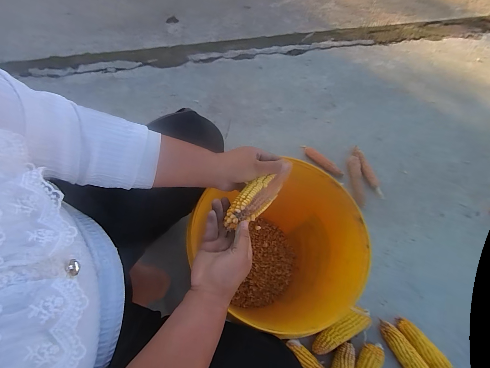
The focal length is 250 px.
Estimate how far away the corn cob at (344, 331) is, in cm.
65.5
